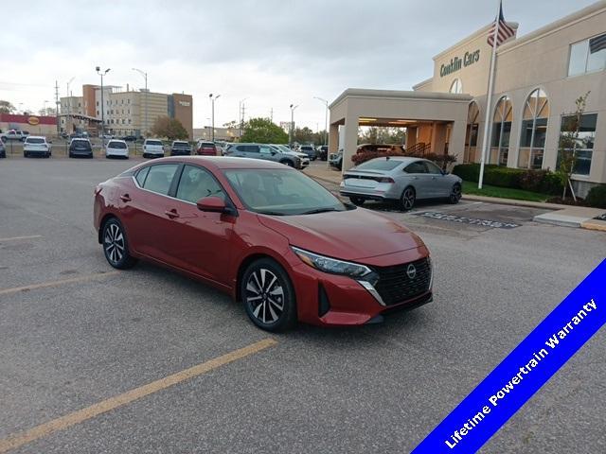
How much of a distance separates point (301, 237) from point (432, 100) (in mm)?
22479

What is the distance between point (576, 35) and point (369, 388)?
19070 mm

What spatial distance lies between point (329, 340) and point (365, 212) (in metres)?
1.66

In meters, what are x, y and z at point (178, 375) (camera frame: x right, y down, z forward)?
(-0.92, 1.10, 3.52)

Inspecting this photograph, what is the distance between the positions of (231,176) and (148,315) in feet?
5.42

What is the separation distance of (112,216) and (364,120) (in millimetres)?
23066

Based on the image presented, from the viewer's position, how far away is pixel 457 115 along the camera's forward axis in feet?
82.2

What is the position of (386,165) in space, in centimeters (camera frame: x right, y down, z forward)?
(237, -175, 1348)

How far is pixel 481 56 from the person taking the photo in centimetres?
2623

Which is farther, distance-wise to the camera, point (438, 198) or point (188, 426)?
point (438, 198)

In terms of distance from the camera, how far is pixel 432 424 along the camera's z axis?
2.98 m

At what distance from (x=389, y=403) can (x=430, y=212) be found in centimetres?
1040

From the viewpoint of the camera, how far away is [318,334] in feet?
14.0

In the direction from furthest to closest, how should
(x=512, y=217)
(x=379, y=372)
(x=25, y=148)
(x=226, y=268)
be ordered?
(x=25, y=148) → (x=512, y=217) → (x=226, y=268) → (x=379, y=372)

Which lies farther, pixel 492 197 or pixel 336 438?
pixel 492 197

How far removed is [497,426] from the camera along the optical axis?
1.58 m

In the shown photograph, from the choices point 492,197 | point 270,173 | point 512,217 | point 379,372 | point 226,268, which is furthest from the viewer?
point 492,197

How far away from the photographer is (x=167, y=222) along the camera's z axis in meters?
5.29

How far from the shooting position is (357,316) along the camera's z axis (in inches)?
154

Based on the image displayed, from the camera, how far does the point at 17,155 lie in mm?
38688

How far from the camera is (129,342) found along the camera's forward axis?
4.05 m

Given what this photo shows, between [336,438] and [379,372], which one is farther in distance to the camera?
[379,372]

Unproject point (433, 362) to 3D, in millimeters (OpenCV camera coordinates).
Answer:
(1043, 1089, 3820)
